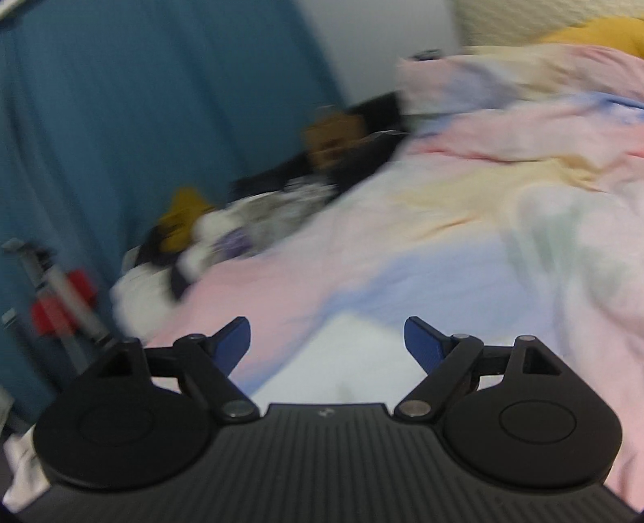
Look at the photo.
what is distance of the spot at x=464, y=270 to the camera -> Approx. 34.1 centimeters.
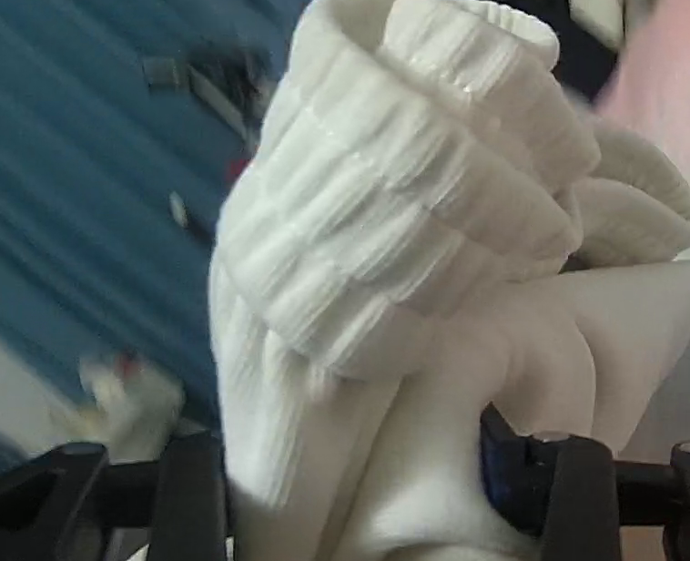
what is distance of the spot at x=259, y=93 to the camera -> Approx. 135.3 centimeters.
